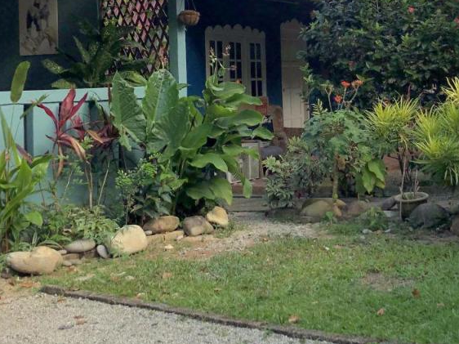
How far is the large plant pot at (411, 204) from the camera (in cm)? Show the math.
Edge pixels: (399, 216), (427, 193)
Physical size ≈ 33.4 cm
Size in pixels = sqrt((427 - 399)^2 + (216 - 193)^2) = 36 px
Focal length ≈ 790 px
Depth = focal length * physical size / size in pixels = 790 * 33.4 / 36 = 732.9 cm
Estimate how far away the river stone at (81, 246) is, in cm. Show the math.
Edge pixels: (65, 250), (95, 243)
Physical size ≈ 24.5 cm
Size in pixels = sqrt((95 - 65)^2 + (250 - 243)^2) = 31 px
Depth = focal length * physical size / size in pixels = 790 * 24.5 / 31 = 624.4 cm
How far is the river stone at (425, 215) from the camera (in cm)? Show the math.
Edge pixels: (408, 217), (448, 219)
Physical size ≈ 36.3 cm
Size in pixels = sqrt((448 - 408)^2 + (219 - 217)^2) = 40 px
Depth = focal length * physical size / size in pixels = 790 * 36.3 / 40 = 716.9 cm
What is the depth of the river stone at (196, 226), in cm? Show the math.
Edge pixels: (182, 226), (213, 227)
Physical size ≈ 27.5 cm
Size in pixels = sqrt((213 - 182)^2 + (227 - 226)^2) = 31 px
Depth = focal length * physical size / size in pixels = 790 * 27.5 / 31 = 700.8 cm
